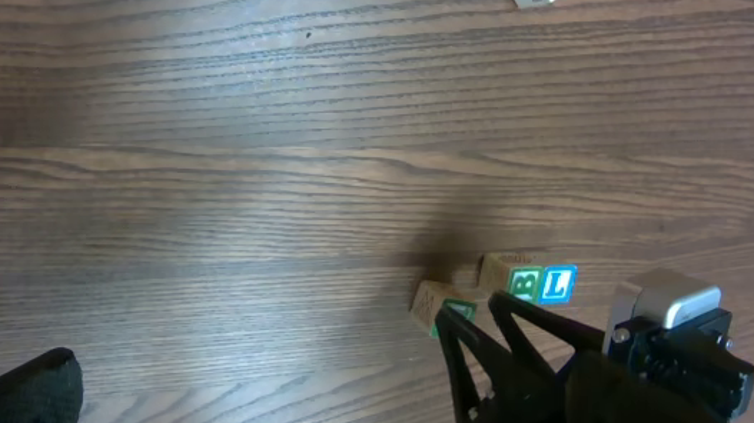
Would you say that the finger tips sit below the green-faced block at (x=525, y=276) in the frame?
Yes.
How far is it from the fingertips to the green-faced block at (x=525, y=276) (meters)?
The fingertips are 0.277 m from the green-faced block at (x=525, y=276).
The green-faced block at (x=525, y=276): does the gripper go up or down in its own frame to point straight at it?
For pointing at the green-faced block at (x=525, y=276), the required vertical shift in the gripper's own frame is down.
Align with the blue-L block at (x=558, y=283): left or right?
Right, I think.
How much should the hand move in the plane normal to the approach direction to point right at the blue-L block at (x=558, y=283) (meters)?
Aligning the claw with the blue-L block at (x=558, y=283) in gripper coordinates takes 0.177 m right and 0.124 m down.
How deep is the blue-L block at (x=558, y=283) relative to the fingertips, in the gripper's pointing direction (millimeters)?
Around 209 mm forward.
